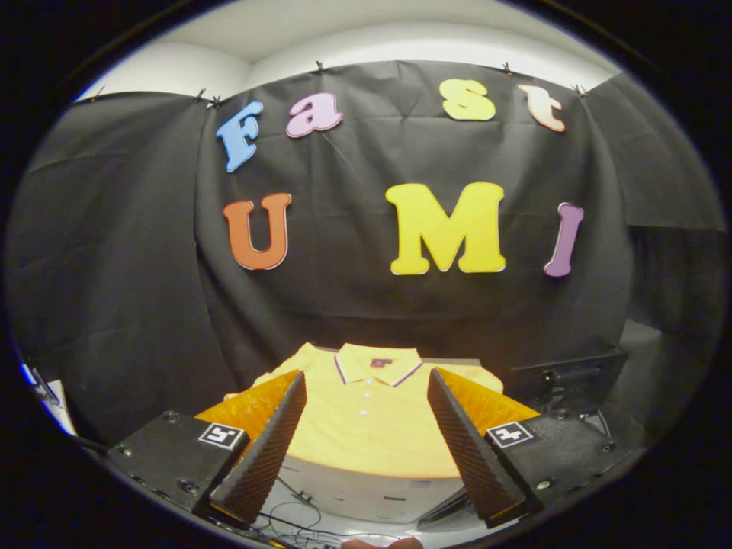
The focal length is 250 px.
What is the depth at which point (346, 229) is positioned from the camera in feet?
2.585

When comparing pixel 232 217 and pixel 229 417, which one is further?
pixel 232 217

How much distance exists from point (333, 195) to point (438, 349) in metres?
0.725

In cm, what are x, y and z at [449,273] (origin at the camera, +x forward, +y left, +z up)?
(74.1, -26.1, 0.5)

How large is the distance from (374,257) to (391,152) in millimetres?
400

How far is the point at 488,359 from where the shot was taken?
2.629 ft

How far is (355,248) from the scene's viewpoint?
0.795 metres

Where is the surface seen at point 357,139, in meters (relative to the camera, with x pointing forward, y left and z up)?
(0.714, 0.032, 0.524)

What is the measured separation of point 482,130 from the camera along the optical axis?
59.2cm

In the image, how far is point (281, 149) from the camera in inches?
31.14

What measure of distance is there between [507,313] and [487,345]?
0.534ft

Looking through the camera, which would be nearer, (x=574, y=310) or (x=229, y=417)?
(x=229, y=417)

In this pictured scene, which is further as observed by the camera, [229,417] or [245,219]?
[245,219]

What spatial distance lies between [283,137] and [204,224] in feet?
1.785

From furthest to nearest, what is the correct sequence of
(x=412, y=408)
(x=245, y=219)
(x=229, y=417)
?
(x=245, y=219), (x=412, y=408), (x=229, y=417)

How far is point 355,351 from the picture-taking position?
18.77 inches

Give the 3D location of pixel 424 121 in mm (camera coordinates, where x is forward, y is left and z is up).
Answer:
(641, -189, 581)

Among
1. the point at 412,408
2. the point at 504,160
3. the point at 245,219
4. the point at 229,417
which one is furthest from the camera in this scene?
the point at 245,219

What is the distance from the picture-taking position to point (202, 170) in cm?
85.7

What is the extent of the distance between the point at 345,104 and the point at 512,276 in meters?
0.916

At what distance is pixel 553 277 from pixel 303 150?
1021mm

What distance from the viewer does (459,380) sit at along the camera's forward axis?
12.2 centimetres

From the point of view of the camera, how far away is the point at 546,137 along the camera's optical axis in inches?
20.27
